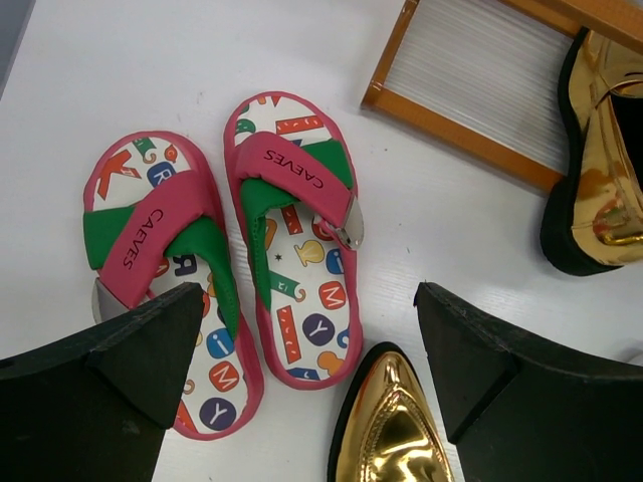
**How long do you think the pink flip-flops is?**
0.250 metres, roughly.

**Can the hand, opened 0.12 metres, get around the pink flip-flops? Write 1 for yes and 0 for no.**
1

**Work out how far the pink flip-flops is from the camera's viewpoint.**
Roughly 0.323 metres from the viewpoint.

